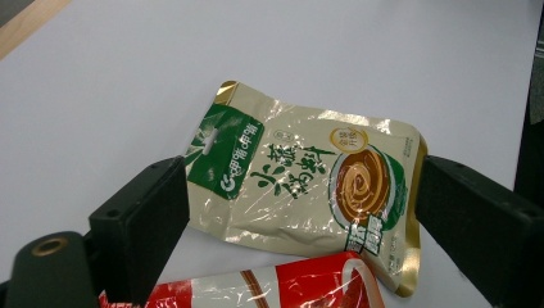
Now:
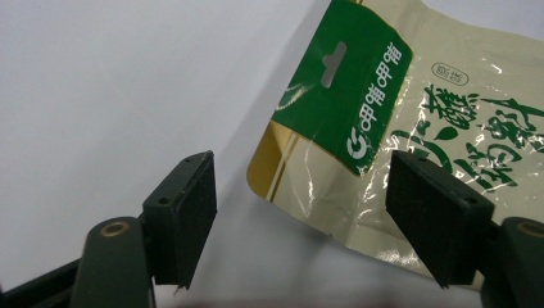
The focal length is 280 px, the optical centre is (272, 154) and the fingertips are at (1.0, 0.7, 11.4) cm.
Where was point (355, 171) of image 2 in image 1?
[226, 198]
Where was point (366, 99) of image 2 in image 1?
[233, 157]
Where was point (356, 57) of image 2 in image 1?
[225, 135]
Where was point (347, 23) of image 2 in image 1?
[218, 118]
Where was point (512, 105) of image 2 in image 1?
[312, 150]
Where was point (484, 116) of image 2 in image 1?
[299, 157]
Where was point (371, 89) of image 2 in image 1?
[237, 151]
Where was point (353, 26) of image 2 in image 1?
[222, 118]
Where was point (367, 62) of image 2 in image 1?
[233, 136]
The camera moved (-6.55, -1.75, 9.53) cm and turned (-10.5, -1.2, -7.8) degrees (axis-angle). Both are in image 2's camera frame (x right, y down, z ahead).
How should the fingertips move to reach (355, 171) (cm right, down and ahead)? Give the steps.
In image 1: (226, 198)
Lens distortion: small
With the camera's turn undone = (226, 198) rotated by (10.5, 1.2, 7.8) degrees = (230, 140)
Shift in x = 230 - 355 = -125 px
Pixels from centre = 230 - 272 = -42 px
Depth = (focal length * move right - pixels from centre * move ahead) / shift = (280 * (-6.55) - (-42) * 9.53) / (-125) = (-1834 - (-400.26)) / (-125) = -1433.74 / (-125) = 11.5 cm
Right of the camera = (x - centre x) * depth / focal length = (355 - 272) * 11.5 / 280 = 3.4 cm
Down from the camera = (y - centre y) * depth / focal length = (171 - 154) * 11.5 / 280 = 0.7 cm
Offset = (right, down, depth) - fingertips = (3.4, 0.7, 11.5) - (1.0, 0.7, 11.4) = (2.4, 0.0, 0.1) cm
Is that point where the fingertips would close? maybe
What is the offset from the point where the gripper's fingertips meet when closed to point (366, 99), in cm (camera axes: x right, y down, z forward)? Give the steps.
In image 1: (233, 157)
Lens distortion: small
With the camera's turn undone = (233, 157) rotated by (10.5, 1.2, 7.8) degrees = (242, 100)
Shift in x = 242 - 366 = -124 px
Pixels from centre = 242 - 272 = -30 px
Depth = (focal length * move right - pixels from centre * move ahead) / shift = (280 * (-6.55) - (-30) * 9.53) / (-124) = (-1834 - (-285.9)) / (-124) = -1548.1 / (-124) = 12.5 cm
Right of the camera = (x - centre x) * depth / focal length = (366 - 272) * 12.5 / 280 = 4.2 cm
Down from the camera = (y - centre y) * depth / focal length = (99 - 154) * 12.5 / 280 = -2.5 cm
Offset = (right, down, depth) - fingertips = (4.2, -2.5, 12.5) - (1.0, 0.7, 11.4) = (3.2, -3.2, 1.1) cm
Is that point where the fingertips would close? no
